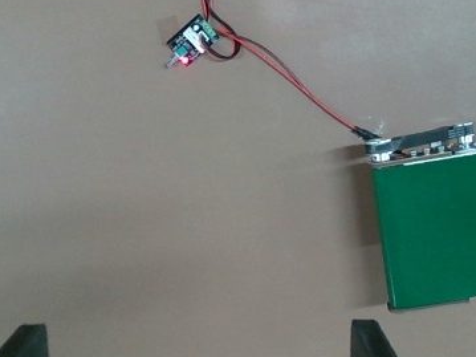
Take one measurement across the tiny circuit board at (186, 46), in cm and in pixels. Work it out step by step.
Physical span ≈ 6.1 cm
Endpoints: (168, 63), (209, 25)
Apparent span = √((209 − 168)² + (63 − 25)²) = 56 px
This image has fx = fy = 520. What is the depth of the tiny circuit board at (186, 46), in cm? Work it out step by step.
Depth = focal length × physical span ÷ apparent span = 520 × 6.1 ÷ 56 = 56.6 cm
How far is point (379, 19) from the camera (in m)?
0.569
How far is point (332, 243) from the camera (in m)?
0.590
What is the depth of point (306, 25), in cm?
56.9
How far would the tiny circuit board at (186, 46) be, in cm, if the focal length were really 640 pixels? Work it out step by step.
Depth = focal length × physical span ÷ apparent span = 640 × 6.1 ÷ 56 = 69.7 cm
